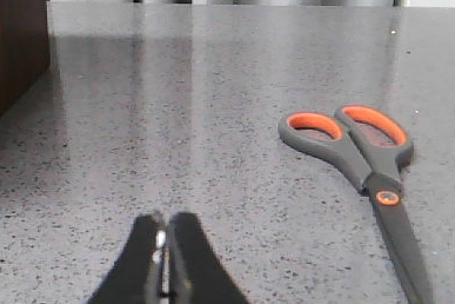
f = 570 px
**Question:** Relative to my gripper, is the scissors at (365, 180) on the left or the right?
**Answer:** Right, no doubt.

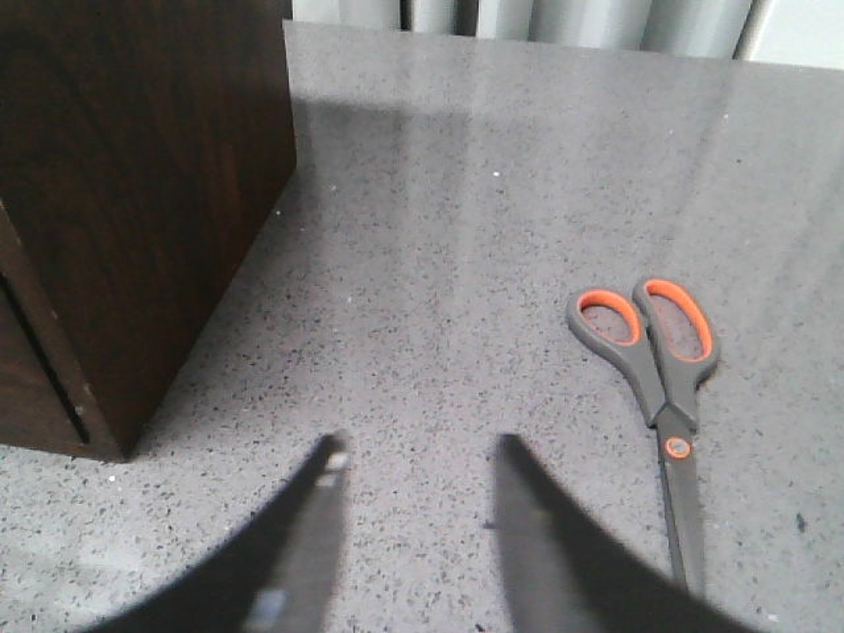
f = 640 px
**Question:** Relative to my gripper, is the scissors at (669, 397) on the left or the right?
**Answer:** Right, no doubt.

